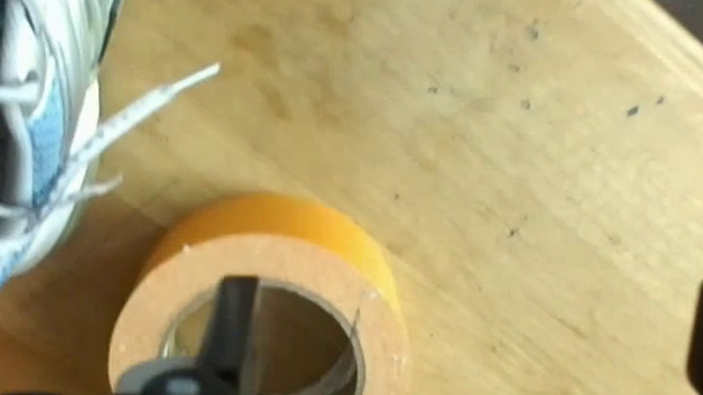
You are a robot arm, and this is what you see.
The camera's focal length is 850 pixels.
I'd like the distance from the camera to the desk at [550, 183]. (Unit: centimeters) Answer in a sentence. The depth of the desk at [550, 183] is 36.0 cm.
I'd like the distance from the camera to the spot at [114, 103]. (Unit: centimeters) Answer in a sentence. The depth of the spot at [114, 103] is 34.0 cm.
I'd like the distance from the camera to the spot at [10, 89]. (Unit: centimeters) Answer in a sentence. The depth of the spot at [10, 89] is 22.6 cm.
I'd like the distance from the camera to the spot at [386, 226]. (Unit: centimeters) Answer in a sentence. The depth of the spot at [386, 226] is 36.3 cm.
